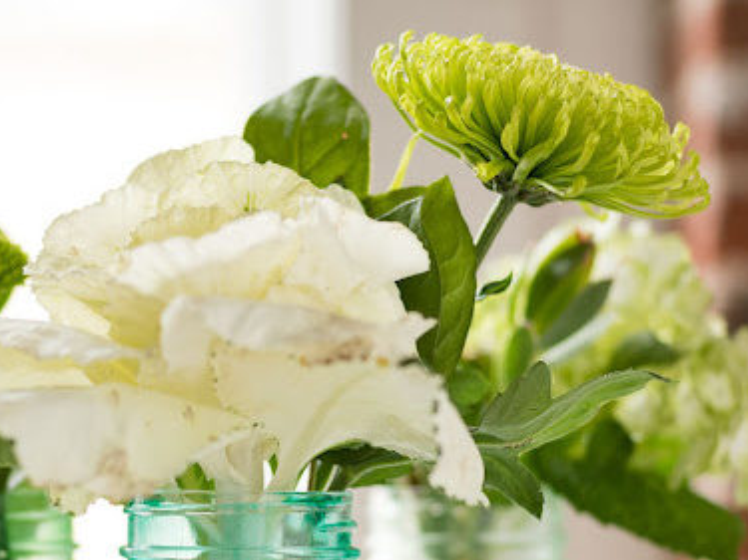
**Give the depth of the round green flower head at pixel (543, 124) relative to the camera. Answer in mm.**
730 mm

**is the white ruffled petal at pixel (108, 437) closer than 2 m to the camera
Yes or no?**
yes

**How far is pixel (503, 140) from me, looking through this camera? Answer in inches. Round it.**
29 in

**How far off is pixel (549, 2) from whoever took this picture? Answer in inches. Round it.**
64 in

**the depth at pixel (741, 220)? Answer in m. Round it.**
1.52 m

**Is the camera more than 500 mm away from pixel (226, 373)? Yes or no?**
yes

